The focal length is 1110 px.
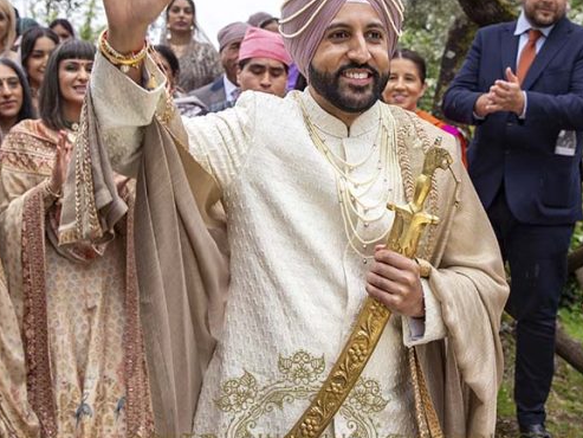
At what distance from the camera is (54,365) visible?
456 cm

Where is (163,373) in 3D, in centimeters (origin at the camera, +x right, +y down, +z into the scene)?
(-33, 40, 291)

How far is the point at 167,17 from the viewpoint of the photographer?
8191 mm

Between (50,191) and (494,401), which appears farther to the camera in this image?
(50,191)

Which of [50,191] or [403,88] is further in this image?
[403,88]

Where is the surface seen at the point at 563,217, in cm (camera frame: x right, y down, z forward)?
(127, -1, 511)

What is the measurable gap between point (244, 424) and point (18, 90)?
10.2 feet

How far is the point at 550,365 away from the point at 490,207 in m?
0.79

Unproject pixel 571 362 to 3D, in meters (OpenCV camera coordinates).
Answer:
(1.59, 0.82, 6.26)

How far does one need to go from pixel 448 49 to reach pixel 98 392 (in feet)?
12.9

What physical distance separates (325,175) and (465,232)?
0.44 meters

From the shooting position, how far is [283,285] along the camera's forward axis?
9.57 ft

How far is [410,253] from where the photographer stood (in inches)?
112

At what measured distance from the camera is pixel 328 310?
9.54 ft

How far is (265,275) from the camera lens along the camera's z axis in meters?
2.95

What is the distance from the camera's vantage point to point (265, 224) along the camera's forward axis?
117 inches

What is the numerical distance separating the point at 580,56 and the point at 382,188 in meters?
2.55

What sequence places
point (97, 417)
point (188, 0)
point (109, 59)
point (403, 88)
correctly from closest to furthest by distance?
point (109, 59) → point (97, 417) → point (403, 88) → point (188, 0)

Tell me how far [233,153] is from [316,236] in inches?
12.8

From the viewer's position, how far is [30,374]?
179 inches

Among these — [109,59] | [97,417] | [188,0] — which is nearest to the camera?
[109,59]

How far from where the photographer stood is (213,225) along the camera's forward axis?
3.07 meters

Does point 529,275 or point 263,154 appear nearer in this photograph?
point 263,154
